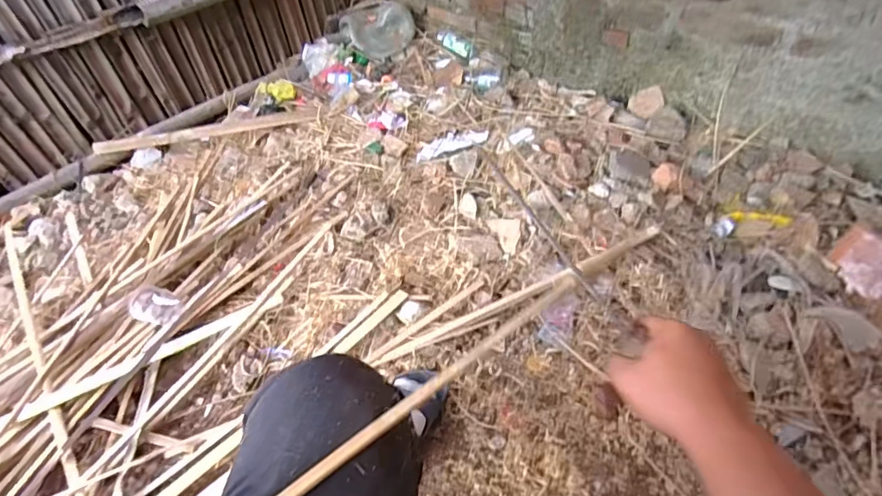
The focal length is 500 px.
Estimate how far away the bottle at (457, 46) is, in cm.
161.1
